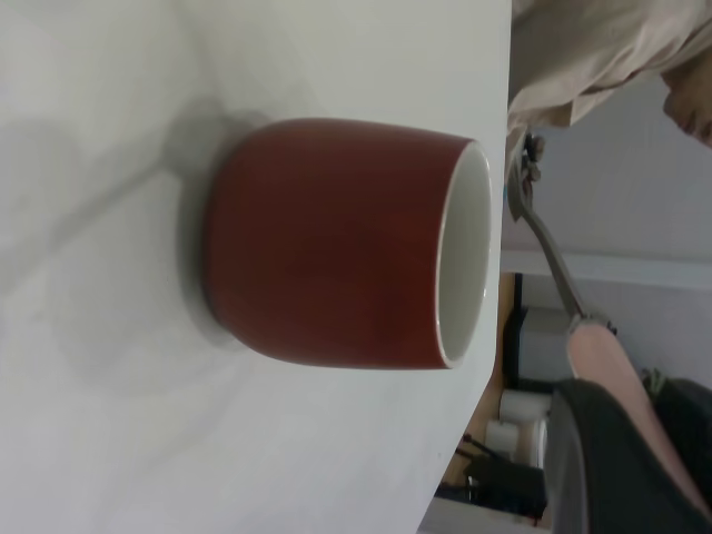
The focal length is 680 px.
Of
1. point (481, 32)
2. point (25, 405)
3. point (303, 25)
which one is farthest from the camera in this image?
point (481, 32)

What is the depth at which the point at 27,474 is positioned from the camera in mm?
180

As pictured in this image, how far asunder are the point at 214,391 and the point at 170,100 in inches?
4.20

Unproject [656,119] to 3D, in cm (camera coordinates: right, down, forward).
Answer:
(63.9, -34.0, 150.1)

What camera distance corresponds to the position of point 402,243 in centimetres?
20.2

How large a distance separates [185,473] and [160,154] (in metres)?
0.11

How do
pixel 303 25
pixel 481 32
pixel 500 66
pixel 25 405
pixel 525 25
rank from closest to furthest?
pixel 25 405, pixel 303 25, pixel 481 32, pixel 500 66, pixel 525 25

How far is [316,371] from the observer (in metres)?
0.34

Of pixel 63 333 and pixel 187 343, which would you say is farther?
pixel 187 343

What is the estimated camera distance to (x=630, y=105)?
1.51m

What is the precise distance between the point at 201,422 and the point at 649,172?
4.872 ft

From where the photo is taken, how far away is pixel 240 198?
222mm

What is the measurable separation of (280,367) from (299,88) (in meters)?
0.12

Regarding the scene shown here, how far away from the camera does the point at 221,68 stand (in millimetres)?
239

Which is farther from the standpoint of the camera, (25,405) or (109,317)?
(109,317)

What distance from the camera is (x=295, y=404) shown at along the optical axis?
0.32m

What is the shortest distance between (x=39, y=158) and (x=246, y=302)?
0.08 m

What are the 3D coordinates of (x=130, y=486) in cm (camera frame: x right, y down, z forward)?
(-7.4, 6.8, 21.9)

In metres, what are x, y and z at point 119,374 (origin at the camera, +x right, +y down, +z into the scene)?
(-0.074, 0.030, 0.208)

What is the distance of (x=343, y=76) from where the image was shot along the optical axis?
13.09 inches

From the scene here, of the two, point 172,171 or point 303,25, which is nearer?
point 172,171

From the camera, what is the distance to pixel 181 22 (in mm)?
216

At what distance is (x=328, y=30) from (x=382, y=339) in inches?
6.55
